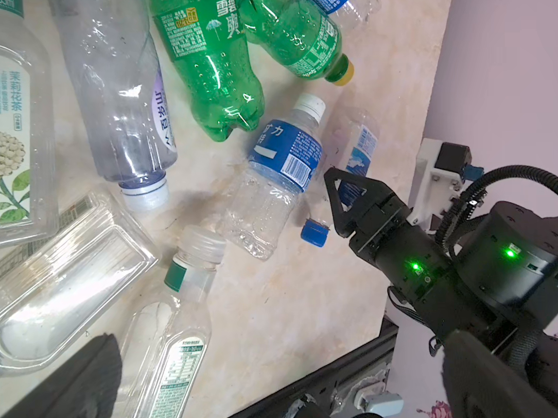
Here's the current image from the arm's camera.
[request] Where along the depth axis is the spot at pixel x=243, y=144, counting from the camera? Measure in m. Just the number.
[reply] 0.349
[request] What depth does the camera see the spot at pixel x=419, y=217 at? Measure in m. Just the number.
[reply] 0.359
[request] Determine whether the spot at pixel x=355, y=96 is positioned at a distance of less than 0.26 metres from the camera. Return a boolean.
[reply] False
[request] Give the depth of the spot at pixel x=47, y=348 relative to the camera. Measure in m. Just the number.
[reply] 0.217
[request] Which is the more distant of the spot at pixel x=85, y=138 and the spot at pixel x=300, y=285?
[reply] spot at pixel x=300, y=285
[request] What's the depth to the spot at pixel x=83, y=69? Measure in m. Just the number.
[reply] 0.202
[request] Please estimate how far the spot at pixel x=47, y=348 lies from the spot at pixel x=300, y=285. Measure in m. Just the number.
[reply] 0.313
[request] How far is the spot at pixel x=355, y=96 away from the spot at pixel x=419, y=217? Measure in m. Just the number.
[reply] 0.186
